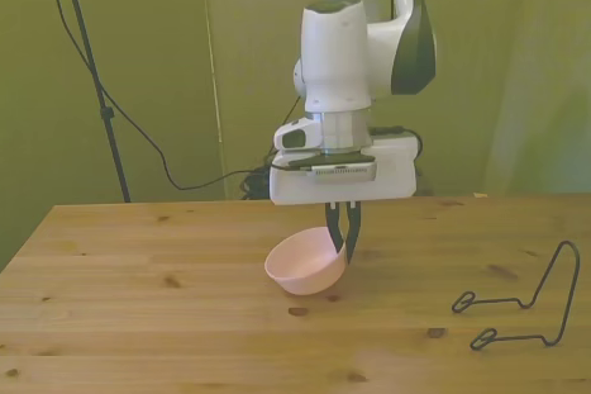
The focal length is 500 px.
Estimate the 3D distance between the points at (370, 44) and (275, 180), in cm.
21.7
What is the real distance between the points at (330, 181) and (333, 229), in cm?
7.3
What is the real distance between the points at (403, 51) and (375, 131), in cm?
10.7
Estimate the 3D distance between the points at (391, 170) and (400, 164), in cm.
1.4
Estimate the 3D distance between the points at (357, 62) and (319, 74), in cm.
4.7
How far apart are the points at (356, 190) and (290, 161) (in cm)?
9.7
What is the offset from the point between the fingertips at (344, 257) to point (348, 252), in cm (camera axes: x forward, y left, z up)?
-1.6, -0.3, 0.8
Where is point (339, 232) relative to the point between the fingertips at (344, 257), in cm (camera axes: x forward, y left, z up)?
-2.6, 1.1, 3.7
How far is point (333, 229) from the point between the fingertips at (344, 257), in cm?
5.2
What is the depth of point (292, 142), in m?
0.649
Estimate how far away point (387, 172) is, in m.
0.665
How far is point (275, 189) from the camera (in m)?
0.688
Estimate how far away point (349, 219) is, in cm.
70.2
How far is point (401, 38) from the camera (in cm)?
64.9
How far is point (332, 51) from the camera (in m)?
0.593
